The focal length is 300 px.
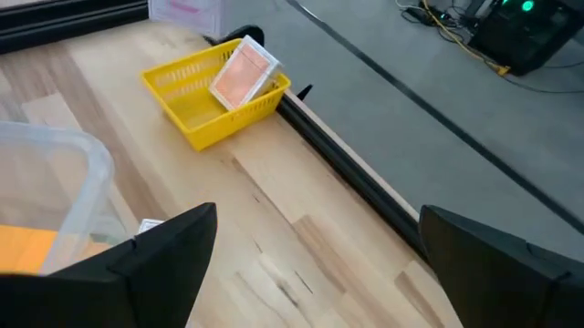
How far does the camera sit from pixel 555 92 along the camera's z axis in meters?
2.141

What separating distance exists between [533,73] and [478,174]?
1.290m

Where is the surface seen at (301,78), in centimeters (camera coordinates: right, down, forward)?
(5.5, -52.0, 179.2)

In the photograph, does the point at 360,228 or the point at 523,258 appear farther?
the point at 360,228

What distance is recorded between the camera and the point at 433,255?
0.320 feet

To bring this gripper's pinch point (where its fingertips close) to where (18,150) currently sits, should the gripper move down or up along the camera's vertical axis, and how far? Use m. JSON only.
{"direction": "up", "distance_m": 0.028}

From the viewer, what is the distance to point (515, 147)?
1757 millimetres

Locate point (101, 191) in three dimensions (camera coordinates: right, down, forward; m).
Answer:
(-0.114, 0.016, 0.177)

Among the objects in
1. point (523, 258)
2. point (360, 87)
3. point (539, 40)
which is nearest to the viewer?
point (523, 258)

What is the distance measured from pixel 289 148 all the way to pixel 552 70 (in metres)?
2.862

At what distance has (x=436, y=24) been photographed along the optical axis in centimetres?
241.5

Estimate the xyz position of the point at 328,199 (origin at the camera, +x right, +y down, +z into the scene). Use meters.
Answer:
(0.044, 0.042, 0.366)

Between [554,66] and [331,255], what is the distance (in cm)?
297.2

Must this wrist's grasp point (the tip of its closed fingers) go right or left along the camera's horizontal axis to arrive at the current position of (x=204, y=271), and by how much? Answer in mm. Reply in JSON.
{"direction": "left", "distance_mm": 39}

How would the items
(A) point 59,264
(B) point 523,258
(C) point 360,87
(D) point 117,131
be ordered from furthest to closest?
(C) point 360,87
(D) point 117,131
(A) point 59,264
(B) point 523,258

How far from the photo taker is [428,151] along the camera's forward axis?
1622 mm

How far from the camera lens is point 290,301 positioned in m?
0.295

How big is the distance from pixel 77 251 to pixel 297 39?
2.060 metres

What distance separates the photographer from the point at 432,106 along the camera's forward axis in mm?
1847

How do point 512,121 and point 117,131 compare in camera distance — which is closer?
point 117,131

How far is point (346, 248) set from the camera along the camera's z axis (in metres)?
0.335

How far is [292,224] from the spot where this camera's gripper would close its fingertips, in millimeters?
237

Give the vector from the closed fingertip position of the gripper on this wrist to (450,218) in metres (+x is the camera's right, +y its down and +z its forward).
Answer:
(0.038, -0.002, -0.017)

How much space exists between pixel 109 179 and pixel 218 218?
15.8 centimetres

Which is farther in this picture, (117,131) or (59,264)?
(117,131)

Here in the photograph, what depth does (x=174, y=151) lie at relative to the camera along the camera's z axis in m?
0.368

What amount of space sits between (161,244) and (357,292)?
11.12 inches
